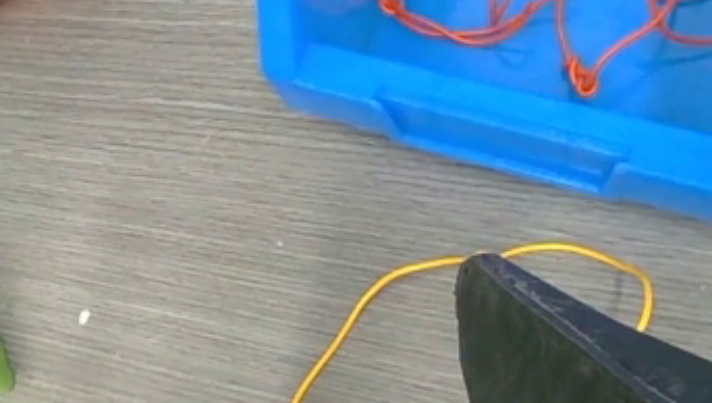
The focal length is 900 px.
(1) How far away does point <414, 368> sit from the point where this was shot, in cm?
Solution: 30.9 cm
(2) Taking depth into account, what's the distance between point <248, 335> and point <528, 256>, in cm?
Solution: 10.1 cm
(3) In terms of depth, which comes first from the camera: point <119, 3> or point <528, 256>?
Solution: Point <528, 256>
